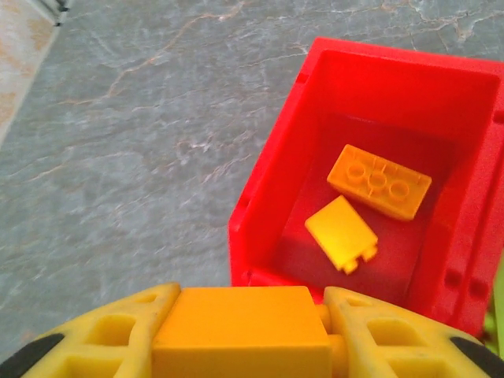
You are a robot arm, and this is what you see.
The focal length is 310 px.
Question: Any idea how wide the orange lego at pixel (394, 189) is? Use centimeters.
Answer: 3.4 cm

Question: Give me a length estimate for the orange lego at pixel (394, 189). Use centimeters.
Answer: 6.3 cm

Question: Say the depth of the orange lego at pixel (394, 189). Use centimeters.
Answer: 21.2 cm

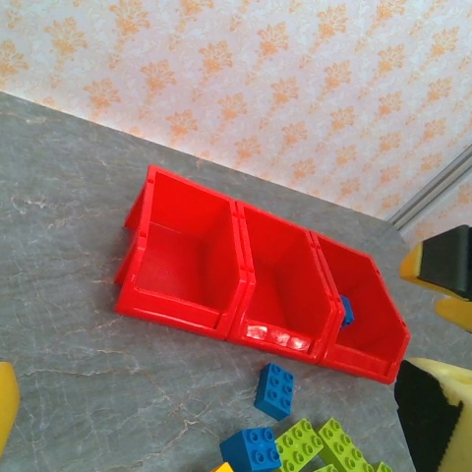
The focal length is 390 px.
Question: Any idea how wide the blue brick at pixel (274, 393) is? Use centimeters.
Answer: 3.7 cm

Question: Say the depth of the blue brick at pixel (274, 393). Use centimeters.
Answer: 39.4 cm

